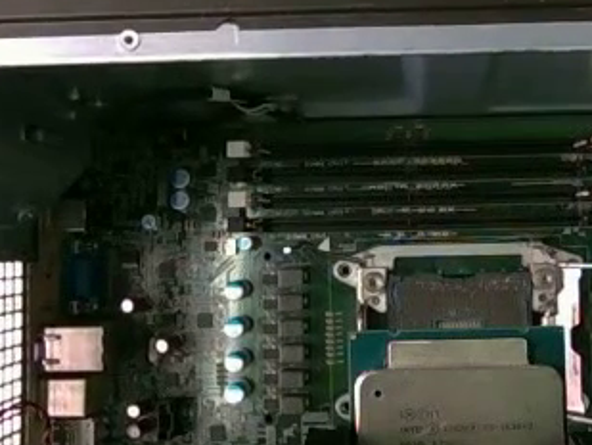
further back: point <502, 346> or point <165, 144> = point <165, 144>
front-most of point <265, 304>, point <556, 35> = point <556, 35>
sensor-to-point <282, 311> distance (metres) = 0.320
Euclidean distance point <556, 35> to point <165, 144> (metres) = 0.207
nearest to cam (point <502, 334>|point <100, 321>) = point <502, 334>
